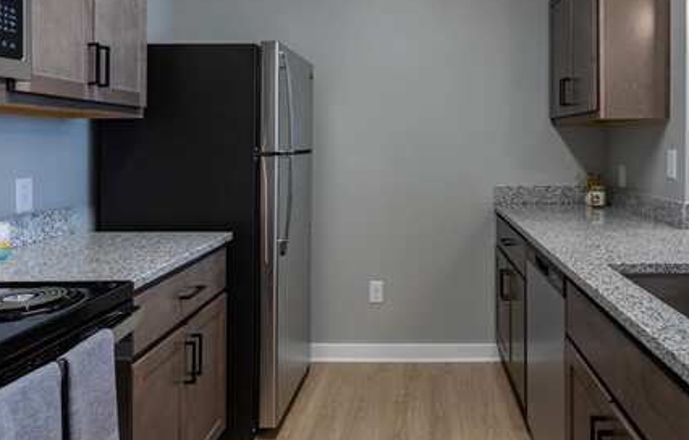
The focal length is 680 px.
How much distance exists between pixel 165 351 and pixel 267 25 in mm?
2305

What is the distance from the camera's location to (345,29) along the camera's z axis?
3818 millimetres

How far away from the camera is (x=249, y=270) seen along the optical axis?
282 centimetres

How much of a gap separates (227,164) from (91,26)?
748 mm

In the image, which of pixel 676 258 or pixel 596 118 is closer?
pixel 676 258

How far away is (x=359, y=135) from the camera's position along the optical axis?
3835 millimetres

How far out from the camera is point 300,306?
335 cm

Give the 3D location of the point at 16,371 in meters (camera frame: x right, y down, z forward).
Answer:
(-0.59, 0.28, 1.31)

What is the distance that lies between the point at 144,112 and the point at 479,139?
1.83 metres

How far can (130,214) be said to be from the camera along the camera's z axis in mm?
2869

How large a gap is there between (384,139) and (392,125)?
9 centimetres

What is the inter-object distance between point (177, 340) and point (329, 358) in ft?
5.86

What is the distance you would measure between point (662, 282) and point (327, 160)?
7.70 ft

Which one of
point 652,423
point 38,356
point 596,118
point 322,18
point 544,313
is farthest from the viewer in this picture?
point 322,18

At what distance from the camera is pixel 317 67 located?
3841 mm

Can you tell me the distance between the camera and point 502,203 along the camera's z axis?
376 cm

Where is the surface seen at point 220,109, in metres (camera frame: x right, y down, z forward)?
(-0.49, -0.44, 2.79)

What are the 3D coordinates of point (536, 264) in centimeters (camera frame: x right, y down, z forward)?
(71, 16, 245)

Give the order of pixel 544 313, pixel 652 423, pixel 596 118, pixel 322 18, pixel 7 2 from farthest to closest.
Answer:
pixel 322 18 → pixel 596 118 → pixel 544 313 → pixel 7 2 → pixel 652 423

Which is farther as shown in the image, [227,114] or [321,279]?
[321,279]

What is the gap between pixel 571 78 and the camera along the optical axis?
3.14 metres

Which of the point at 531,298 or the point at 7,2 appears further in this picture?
the point at 531,298

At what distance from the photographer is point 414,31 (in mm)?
3788
